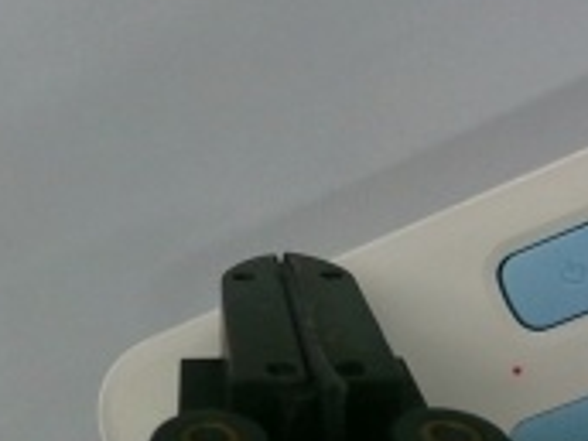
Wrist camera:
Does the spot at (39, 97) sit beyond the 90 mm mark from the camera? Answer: Yep.
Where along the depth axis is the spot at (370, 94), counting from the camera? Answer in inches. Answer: Around 5.8 in.
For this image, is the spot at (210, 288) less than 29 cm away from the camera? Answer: Yep.
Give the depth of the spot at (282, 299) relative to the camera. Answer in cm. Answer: Around 9.4 cm.
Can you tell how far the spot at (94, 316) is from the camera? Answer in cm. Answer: Around 15.0 cm.
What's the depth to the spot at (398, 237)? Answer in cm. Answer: Around 11.1 cm.
